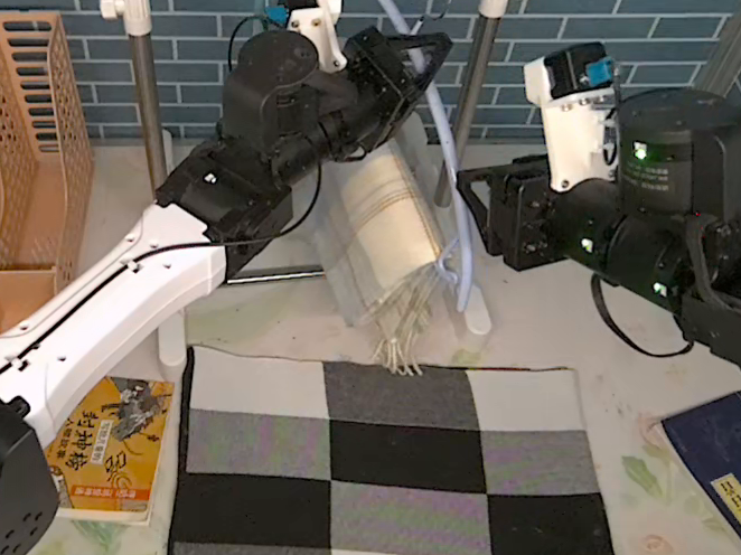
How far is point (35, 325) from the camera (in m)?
0.511
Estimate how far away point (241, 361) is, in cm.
99.5
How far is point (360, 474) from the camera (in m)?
0.900
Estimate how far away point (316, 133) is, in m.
0.625
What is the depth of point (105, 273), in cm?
54.0
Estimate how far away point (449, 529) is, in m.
0.870
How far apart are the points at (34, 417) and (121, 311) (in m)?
0.086
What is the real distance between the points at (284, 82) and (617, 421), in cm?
65.6
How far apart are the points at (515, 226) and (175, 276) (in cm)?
22.8
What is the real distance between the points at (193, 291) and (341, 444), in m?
0.435
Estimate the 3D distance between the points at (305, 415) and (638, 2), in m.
0.689
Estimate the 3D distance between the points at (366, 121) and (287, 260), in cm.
47.5
